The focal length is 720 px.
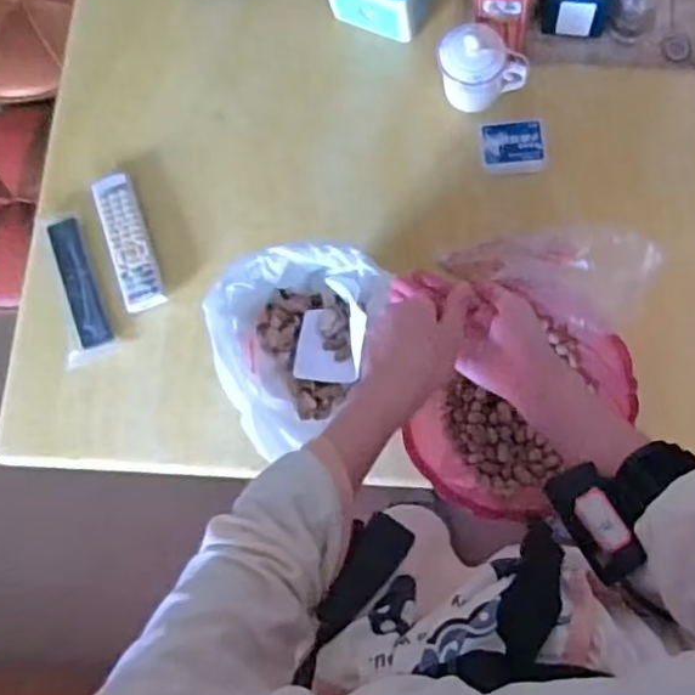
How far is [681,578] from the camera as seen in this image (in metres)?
0.386

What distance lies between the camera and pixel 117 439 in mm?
957

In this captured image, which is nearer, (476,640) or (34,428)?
(476,640)

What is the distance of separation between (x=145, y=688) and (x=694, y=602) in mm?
284

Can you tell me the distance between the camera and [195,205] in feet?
3.226

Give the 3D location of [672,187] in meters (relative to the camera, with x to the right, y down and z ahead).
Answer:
(0.440, -0.217, 0.899)

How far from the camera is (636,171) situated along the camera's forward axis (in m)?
0.920

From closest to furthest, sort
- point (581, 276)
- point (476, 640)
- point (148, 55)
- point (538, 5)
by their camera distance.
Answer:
point (476, 640), point (581, 276), point (538, 5), point (148, 55)

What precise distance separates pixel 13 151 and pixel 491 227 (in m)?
0.837

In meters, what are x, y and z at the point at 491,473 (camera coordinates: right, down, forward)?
(0.169, 0.143, 0.812)

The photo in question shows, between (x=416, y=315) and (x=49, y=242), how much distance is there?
63.9 centimetres

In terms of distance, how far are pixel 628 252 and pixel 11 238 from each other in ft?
3.271

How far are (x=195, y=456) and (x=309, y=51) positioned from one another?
0.566m

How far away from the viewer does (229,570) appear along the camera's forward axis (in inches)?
15.93

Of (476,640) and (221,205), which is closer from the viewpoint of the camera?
(476,640)

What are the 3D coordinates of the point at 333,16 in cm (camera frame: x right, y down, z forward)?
(-1.3, -46.4, 100.6)

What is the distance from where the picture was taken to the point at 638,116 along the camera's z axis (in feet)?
3.032

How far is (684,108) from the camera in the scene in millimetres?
903

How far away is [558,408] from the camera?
52.1 centimetres

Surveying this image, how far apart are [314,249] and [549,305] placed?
26.4 centimetres

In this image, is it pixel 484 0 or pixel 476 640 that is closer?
pixel 476 640

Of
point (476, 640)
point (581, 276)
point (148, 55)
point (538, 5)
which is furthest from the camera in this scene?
point (148, 55)

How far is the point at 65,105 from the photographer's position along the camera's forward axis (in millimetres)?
1047
